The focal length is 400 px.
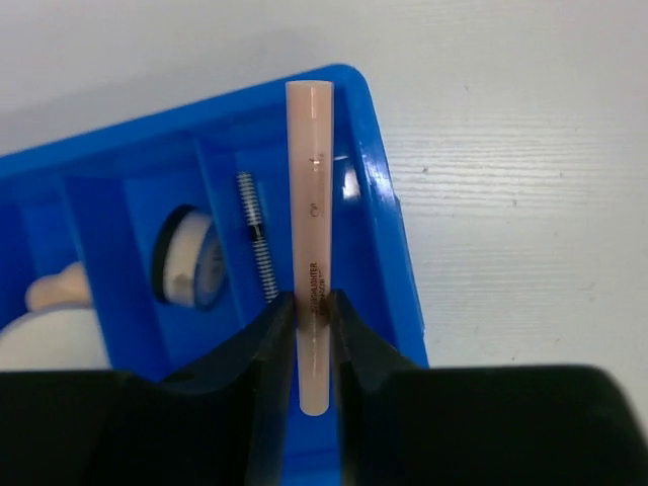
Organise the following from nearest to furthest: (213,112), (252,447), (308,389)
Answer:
(252,447)
(308,389)
(213,112)

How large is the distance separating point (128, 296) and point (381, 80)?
0.702 feet

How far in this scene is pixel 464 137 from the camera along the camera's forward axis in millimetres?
257

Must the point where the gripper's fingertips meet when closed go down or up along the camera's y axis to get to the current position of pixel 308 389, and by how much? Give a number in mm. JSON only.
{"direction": "down", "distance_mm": 35}

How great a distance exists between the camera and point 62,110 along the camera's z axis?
0.917 ft

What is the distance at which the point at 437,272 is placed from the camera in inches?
10.47

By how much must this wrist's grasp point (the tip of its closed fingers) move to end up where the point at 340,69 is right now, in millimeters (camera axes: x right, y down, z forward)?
(12, -98, 30)

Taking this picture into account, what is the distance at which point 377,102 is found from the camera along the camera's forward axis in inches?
10.23

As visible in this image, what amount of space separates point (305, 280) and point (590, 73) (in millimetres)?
237

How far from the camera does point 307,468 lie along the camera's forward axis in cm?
20.6

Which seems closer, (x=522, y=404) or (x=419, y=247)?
(x=522, y=404)

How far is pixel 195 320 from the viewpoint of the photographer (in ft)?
0.914

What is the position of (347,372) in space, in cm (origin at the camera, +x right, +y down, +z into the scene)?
(0.4, 2.4, 7.6)

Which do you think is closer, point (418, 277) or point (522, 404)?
point (522, 404)

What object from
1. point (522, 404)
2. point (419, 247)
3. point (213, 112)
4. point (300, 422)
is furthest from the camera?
point (419, 247)

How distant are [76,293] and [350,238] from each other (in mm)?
176

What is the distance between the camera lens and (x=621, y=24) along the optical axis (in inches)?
9.54

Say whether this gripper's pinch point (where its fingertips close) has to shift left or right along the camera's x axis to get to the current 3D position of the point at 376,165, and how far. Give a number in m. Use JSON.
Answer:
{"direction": "right", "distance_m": 0.028}

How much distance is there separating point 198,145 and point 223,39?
99 millimetres

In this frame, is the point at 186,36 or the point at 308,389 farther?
the point at 186,36

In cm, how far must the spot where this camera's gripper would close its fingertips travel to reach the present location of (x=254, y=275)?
11.3

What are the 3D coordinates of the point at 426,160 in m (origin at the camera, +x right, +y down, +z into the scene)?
(0.066, -0.056, 0.260)

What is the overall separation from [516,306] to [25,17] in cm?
38.9

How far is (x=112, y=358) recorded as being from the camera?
0.232 m

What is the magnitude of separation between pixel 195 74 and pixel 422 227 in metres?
0.184

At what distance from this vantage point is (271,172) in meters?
0.264

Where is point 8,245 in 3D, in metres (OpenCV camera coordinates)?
(-0.215, 0.000, 0.268)
